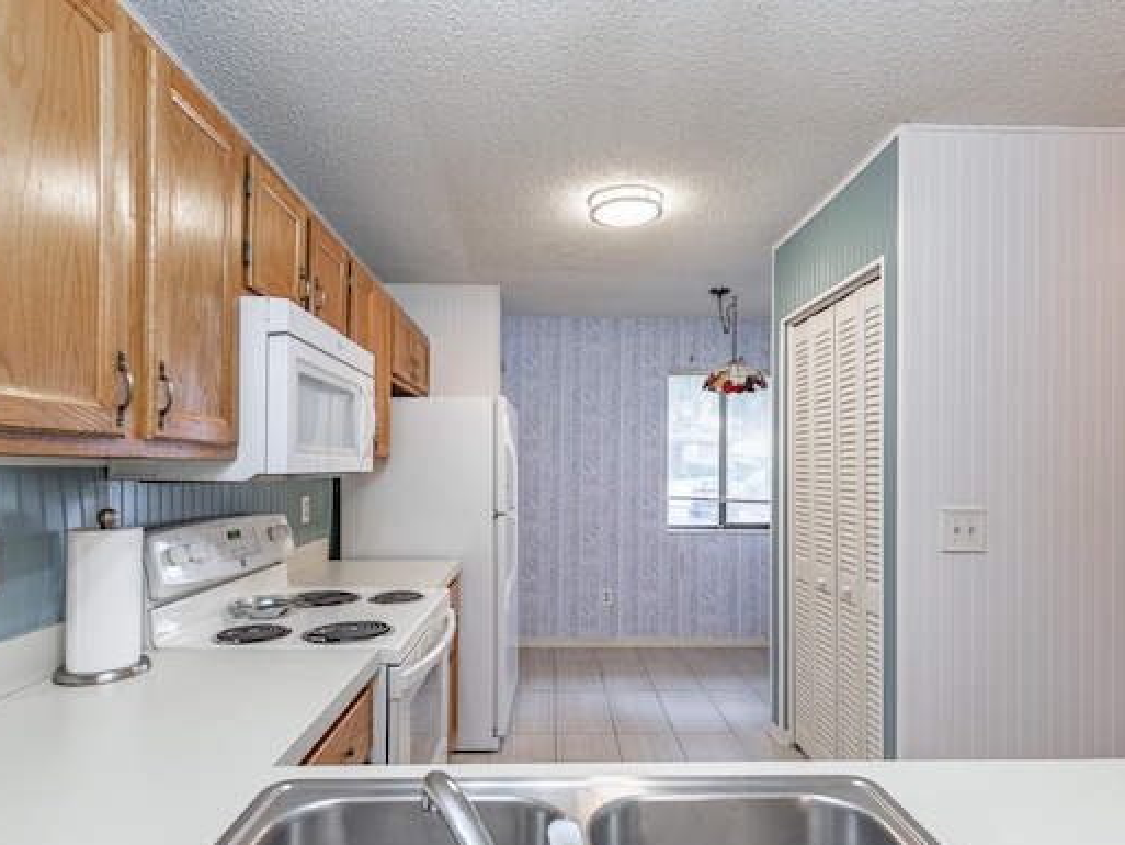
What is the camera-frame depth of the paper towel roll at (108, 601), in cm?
138.0
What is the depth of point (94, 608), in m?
1.382
